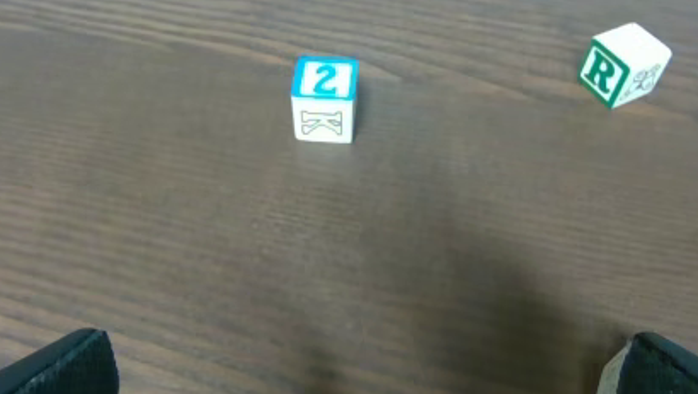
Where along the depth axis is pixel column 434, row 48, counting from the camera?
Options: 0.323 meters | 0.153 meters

0.323 meters

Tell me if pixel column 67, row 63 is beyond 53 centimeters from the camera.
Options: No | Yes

No

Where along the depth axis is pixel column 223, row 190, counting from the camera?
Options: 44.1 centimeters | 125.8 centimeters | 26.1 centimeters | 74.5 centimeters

26.1 centimeters

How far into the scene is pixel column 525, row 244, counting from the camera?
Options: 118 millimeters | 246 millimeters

246 millimeters

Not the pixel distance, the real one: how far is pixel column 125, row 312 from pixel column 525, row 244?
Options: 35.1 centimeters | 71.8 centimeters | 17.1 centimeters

17.1 centimeters

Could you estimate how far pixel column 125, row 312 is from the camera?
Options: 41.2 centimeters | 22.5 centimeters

22.5 centimeters

